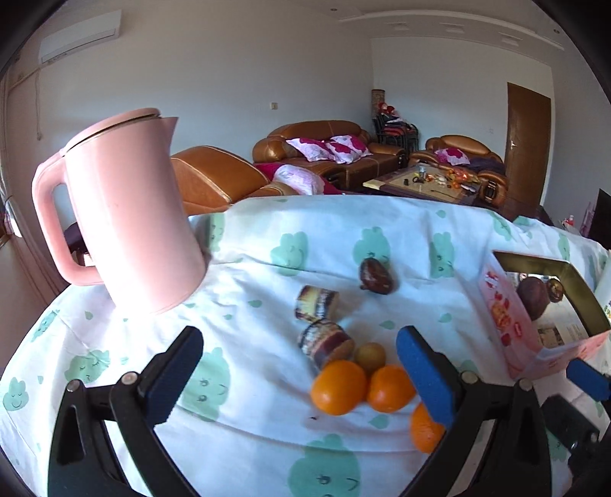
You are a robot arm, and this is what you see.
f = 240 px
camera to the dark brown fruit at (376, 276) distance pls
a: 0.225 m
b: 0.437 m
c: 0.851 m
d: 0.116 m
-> a
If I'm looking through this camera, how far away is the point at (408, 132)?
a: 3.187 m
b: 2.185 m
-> a
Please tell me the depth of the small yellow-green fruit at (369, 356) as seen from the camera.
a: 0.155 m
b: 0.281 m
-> a
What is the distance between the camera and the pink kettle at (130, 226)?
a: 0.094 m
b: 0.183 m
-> b
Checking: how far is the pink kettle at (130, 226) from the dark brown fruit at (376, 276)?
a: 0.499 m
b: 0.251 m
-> b
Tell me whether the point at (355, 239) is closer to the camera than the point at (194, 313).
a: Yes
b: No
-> b
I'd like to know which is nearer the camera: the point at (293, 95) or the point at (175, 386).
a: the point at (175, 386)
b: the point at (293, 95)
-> a
